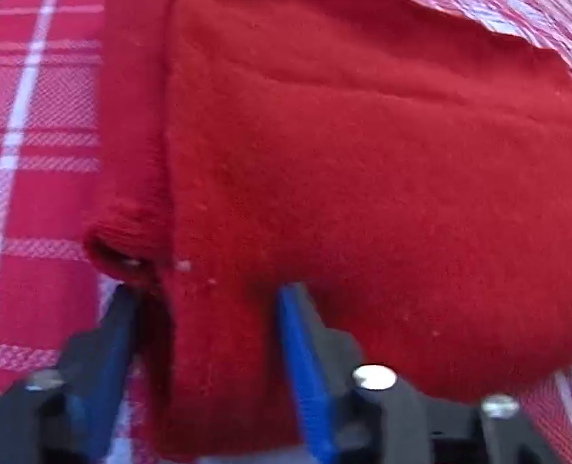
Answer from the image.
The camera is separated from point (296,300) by 109 mm.
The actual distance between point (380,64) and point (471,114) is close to 54 mm.
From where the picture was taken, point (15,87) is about 162 mm away.
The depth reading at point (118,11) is 177 mm.
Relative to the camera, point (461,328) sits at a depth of 130 mm.
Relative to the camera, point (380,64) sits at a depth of 211 mm.
